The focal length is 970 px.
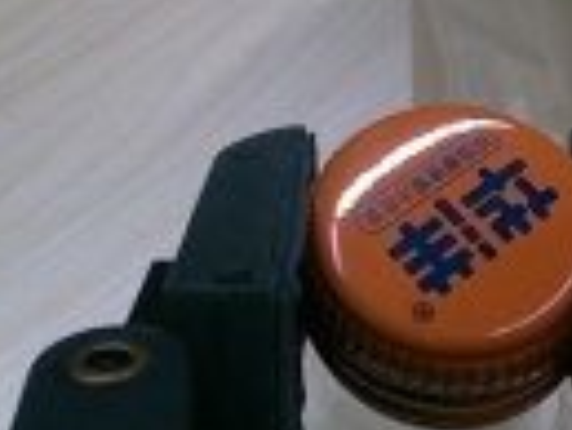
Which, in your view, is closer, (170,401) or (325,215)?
(170,401)

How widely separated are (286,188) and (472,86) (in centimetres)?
16.8

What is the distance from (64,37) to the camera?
0.396m

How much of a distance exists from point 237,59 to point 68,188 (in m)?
0.083

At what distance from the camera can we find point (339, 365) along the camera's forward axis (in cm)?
9.1

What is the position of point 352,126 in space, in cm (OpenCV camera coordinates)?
(2.6, -3.4, 36.3)

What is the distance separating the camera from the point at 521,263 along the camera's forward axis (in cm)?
8.6

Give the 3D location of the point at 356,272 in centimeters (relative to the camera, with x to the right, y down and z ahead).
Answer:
(0.7, 0.5, 8.7)

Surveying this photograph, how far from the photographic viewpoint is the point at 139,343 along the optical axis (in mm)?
75

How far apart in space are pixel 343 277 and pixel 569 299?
20 mm

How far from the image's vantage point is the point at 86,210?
353mm

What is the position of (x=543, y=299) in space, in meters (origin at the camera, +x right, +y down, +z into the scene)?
(0.023, 0.007, 0.084)

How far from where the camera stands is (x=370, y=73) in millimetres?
376

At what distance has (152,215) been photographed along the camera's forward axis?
35.0 centimetres

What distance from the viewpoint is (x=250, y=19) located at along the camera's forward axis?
394mm

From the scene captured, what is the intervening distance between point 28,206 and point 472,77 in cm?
18.0

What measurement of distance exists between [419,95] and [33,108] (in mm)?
151

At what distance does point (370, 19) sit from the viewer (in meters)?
0.389
